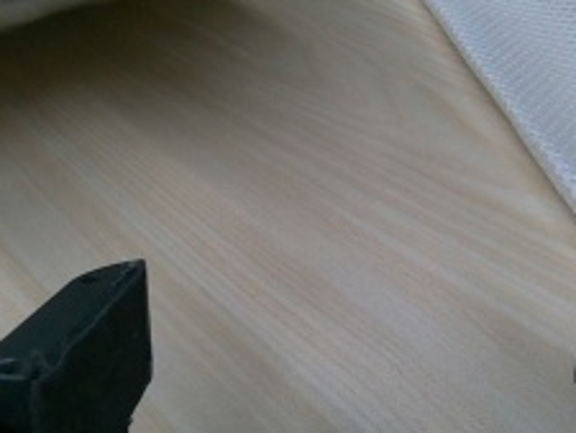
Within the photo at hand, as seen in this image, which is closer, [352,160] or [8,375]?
[8,375]

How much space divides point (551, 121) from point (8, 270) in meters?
0.18

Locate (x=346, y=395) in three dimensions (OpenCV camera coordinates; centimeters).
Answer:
(1.5, 4.5, 13.8)

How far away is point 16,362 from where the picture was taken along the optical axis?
0.07 m

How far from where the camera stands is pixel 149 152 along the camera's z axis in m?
0.20

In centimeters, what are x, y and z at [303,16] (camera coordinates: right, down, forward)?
(0.7, -9.0, 25.8)

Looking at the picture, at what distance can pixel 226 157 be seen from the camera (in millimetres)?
199

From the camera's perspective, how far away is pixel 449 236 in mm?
169

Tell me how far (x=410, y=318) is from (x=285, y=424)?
0.146 feet

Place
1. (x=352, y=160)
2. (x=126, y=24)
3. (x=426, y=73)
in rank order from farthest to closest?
(x=126, y=24)
(x=426, y=73)
(x=352, y=160)

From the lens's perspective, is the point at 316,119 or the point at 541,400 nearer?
the point at 541,400

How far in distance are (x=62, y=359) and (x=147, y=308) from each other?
27mm

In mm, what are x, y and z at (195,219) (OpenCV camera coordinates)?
(-30, 1, 181)

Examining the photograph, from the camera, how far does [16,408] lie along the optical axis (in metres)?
0.06

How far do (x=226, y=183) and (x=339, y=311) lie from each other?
0.06 meters

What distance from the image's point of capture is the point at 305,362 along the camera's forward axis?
0.14 meters

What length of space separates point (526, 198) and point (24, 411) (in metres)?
0.16

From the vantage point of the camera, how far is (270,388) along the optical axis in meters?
0.14

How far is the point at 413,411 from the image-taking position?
134 millimetres

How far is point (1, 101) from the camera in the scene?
9.11 inches

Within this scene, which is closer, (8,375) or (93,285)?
(8,375)

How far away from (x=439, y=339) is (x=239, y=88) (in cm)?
13.0

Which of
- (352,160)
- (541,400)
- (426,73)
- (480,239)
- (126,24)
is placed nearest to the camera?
(541,400)
